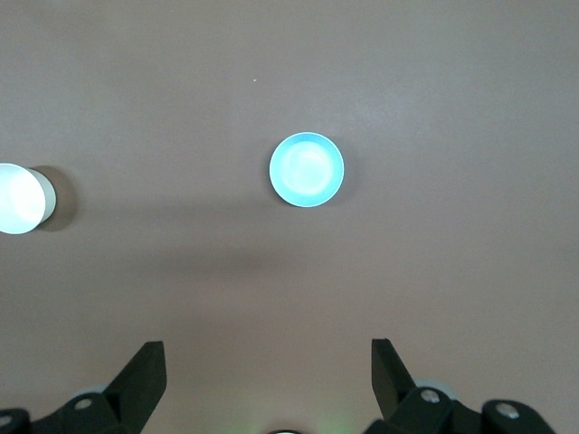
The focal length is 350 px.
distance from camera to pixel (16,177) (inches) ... 22.5
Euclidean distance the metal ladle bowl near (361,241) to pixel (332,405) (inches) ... Not in this picture.
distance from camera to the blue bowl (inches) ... 23.5
